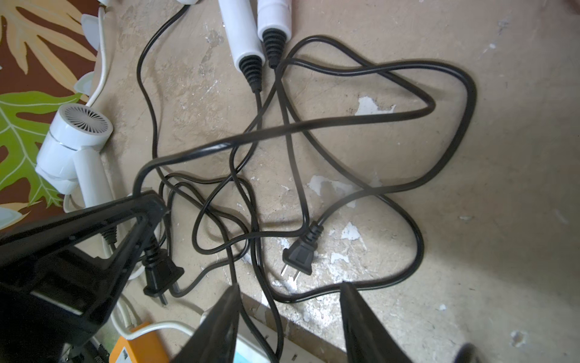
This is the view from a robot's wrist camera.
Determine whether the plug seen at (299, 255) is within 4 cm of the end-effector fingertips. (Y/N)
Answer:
N
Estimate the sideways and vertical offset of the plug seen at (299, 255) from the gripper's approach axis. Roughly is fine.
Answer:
right by 1 cm, then down by 5 cm
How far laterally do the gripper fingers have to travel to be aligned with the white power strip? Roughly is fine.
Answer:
left by 4 cm
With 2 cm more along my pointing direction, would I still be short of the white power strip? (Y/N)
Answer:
Y
